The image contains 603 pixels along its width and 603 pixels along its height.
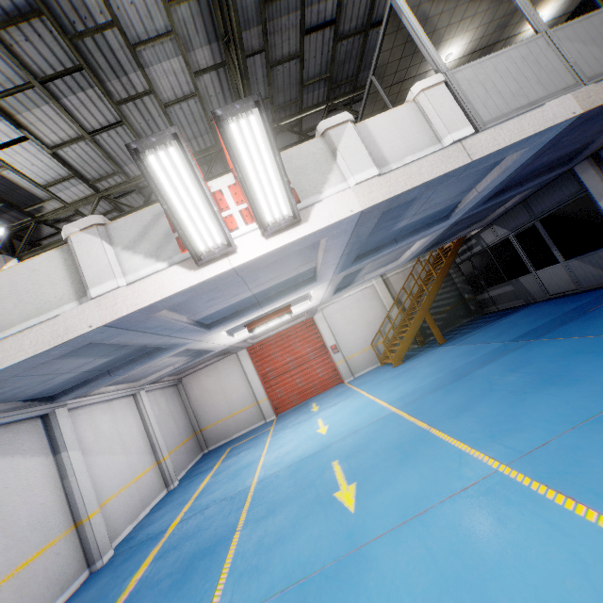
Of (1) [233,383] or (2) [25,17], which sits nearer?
(2) [25,17]

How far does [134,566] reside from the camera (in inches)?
231

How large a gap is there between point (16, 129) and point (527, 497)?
1069cm

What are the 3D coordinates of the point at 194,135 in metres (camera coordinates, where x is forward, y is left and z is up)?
(8.65, 3.07, 4.77)

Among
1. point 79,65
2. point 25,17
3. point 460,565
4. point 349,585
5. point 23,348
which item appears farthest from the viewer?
point 79,65

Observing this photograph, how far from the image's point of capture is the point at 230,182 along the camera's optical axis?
15.0 ft

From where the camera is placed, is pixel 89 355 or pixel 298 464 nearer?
pixel 89 355

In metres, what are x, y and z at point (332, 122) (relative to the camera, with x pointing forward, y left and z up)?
(4.66, -0.47, 2.77)

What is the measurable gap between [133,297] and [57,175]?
6.38m

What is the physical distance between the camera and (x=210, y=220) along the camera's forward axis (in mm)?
4000

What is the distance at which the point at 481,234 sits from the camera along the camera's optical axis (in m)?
13.9

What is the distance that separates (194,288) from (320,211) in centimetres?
217

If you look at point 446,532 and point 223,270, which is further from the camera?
point 223,270

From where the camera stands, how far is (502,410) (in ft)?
16.6

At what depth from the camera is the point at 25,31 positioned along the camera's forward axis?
513 centimetres

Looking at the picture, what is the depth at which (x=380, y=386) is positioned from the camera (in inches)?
431

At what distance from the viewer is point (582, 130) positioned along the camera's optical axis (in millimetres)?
6492

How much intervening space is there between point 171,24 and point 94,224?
15.2ft

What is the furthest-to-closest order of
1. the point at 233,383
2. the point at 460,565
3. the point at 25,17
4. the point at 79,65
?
the point at 233,383, the point at 79,65, the point at 25,17, the point at 460,565

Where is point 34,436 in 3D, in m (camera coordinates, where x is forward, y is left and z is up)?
(6.77, 5.99, -3.03)

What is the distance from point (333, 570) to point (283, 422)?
9.93m

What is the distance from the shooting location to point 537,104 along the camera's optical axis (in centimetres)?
490

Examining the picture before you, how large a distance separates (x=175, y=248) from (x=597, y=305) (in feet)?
34.8
